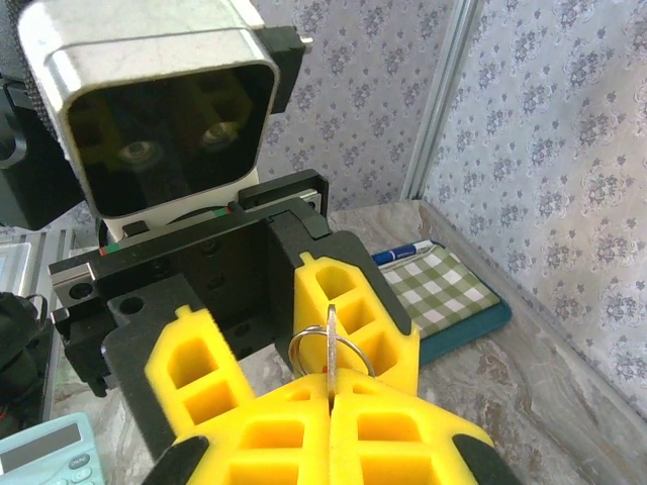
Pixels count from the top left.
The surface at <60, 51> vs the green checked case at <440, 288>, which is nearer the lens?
surface at <60, 51>

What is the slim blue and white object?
It is a pen.

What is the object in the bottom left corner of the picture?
A pale teal calculator

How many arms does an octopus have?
An octopus has eight arms.

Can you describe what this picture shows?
Yellow gripper fingers hold a small metal item with a ring above a marble-patterned surface, with another robot gripper, a green checked item and floral wallpaper behind.

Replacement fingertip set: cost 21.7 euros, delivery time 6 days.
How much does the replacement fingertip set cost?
The replacement fingertip set costs 21.7 euros.

